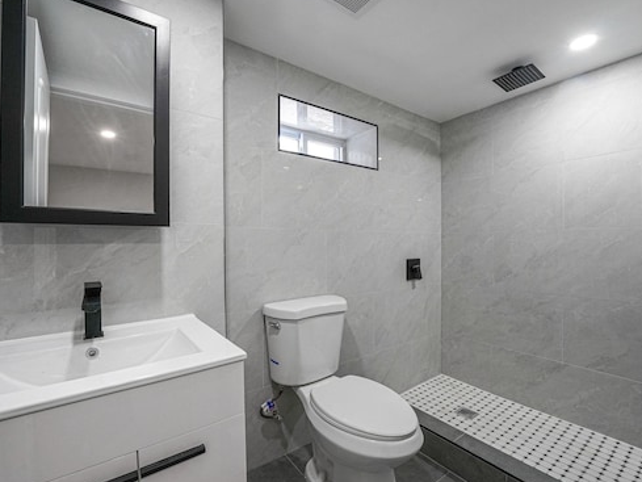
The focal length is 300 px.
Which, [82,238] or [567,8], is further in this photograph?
[567,8]

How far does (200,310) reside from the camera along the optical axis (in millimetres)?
1203

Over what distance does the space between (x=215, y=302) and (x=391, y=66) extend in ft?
5.24

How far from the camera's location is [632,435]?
160cm

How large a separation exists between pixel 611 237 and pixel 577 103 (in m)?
0.81

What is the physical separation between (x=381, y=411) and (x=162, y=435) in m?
0.84

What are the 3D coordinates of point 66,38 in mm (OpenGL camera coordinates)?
(-826, 651, -990)

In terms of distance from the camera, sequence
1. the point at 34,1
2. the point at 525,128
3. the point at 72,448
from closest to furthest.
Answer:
the point at 72,448, the point at 34,1, the point at 525,128

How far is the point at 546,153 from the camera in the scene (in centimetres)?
195

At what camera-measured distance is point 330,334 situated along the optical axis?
156 centimetres

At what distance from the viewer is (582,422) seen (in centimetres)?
175

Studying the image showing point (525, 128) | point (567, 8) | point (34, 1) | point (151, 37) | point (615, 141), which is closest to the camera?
point (34, 1)

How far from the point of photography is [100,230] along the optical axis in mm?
1029

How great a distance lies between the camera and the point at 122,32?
106cm

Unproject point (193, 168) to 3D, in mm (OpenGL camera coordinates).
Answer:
(-511, 284, -1210)

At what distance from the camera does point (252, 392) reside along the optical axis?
150 centimetres

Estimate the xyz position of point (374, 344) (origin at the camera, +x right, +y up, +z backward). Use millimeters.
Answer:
(360, -707, -2021)

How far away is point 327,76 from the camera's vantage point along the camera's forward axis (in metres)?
1.86

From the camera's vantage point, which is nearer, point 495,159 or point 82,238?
point 82,238

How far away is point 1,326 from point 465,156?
2.69 m

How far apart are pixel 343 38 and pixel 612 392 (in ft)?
7.76

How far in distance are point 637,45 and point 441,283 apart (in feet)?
5.59

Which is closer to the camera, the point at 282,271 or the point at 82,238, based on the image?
the point at 82,238
